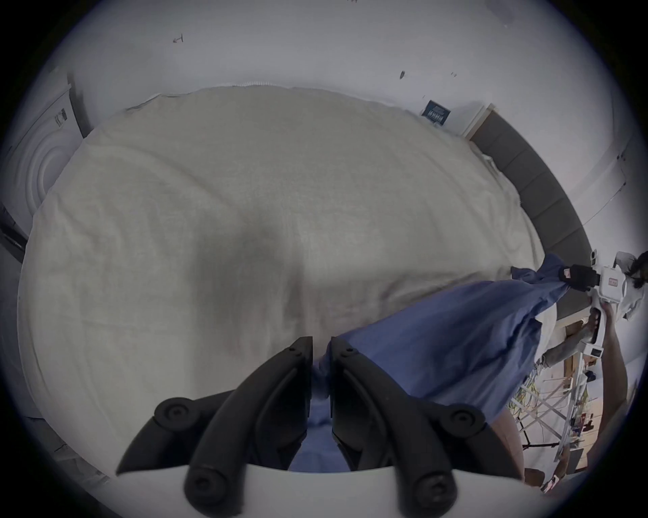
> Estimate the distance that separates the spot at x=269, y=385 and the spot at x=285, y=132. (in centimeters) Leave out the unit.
43.8
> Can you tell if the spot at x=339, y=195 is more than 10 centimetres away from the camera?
Yes.
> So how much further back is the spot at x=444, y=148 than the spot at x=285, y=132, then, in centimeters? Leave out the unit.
21.0
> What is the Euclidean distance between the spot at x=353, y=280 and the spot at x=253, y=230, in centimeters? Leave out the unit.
14.5
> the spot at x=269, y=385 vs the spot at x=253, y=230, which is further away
spot at x=253, y=230
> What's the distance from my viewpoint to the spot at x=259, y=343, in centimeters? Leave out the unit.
18.6
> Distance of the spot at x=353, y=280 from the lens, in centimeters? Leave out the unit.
24.5
